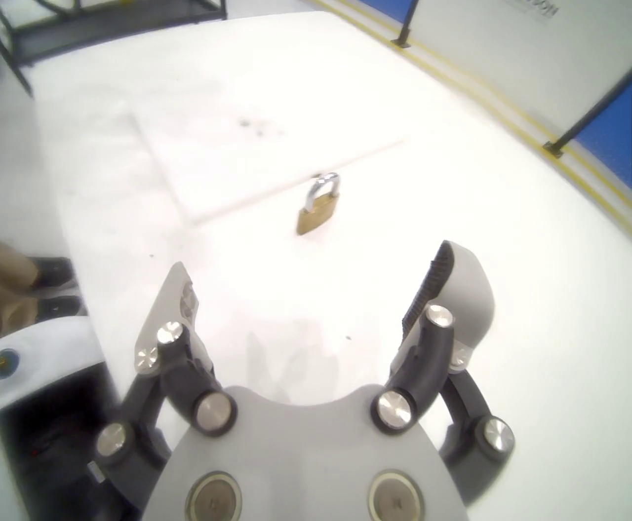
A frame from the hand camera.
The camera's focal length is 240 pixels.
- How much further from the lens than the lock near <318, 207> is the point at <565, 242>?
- 6.2 centimeters
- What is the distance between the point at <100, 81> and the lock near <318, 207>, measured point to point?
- 37.3 centimeters
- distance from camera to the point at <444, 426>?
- 17.6 centimeters
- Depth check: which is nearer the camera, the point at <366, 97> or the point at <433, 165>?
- the point at <433, 165>
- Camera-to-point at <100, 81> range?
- 30.7 centimeters
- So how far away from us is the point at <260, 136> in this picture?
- 28.9 centimeters
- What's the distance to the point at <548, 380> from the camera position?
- 19.8 centimeters
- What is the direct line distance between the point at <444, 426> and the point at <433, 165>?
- 28.8 centimeters
